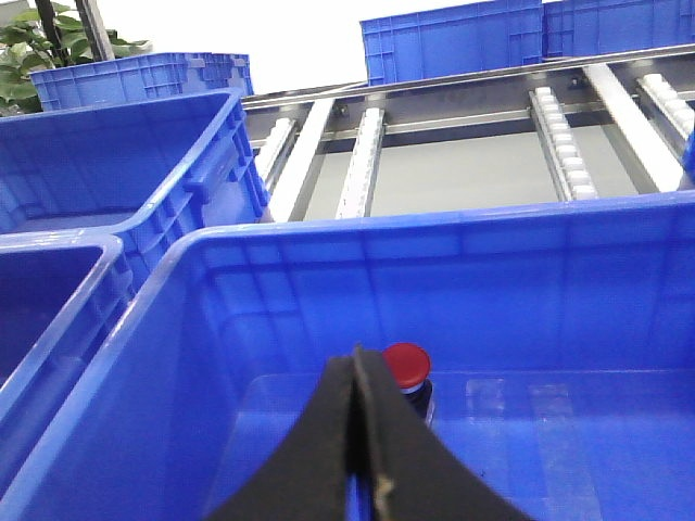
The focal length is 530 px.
Q: how far forward must the claw go to be level with the red button
Give it in millimeters. Answer in JSON.
A: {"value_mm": 235}
Q: How far should I advance the hand so its fingertips are level with the blue box at (x=61, y=331) in millimeters? Answer in JSON.
A: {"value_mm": 205}
Q: Relative to the gripper, how far over to the left or right is the red button in millimeters? Answer in JSON. Positive means right.
A: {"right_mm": 40}
